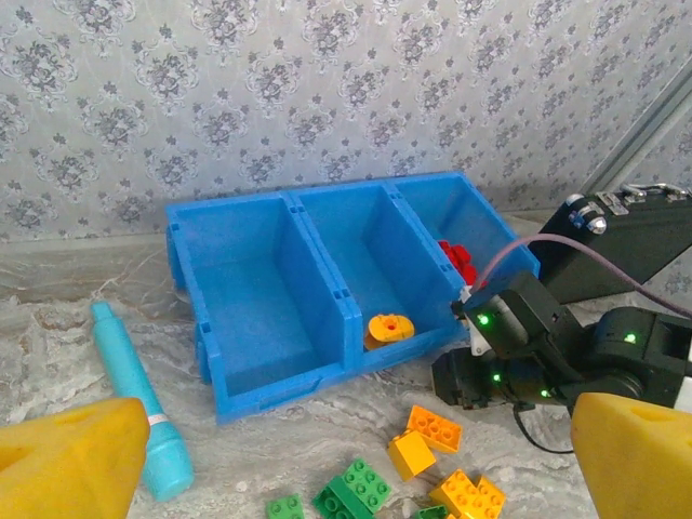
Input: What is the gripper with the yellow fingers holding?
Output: Nothing
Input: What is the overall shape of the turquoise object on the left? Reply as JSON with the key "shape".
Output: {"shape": "long cylinder"}
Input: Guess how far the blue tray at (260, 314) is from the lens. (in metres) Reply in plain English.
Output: Looking through the camera, the blue tray at (260, 314) is about 0.553 metres away.
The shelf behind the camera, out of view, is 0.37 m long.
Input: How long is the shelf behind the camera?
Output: 0.37 m
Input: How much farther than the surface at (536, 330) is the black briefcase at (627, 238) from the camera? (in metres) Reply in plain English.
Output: Relative to the surface at (536, 330), the black briefcase at (627, 238) is further back by 0.206 metres.
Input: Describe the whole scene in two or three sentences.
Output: A blue container with three compartments sits on a grey marble-patterned surface against floral wallpaper, with orange and red pieces inside it. Toy bricks in green, orange and yellow lie in front, and a turquoise tube-like object lies to the left. On the right are a black robotic device with green lights and a black case, and two yellow gripper fingers show at the lower edges.
